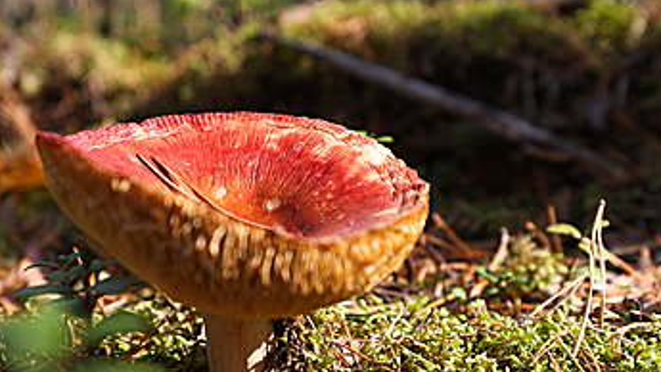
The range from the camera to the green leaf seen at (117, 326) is 17.7 cm.
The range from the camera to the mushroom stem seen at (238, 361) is 18.3 cm.
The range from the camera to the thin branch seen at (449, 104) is 38.3 cm.
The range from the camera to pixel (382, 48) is 42.8 cm.
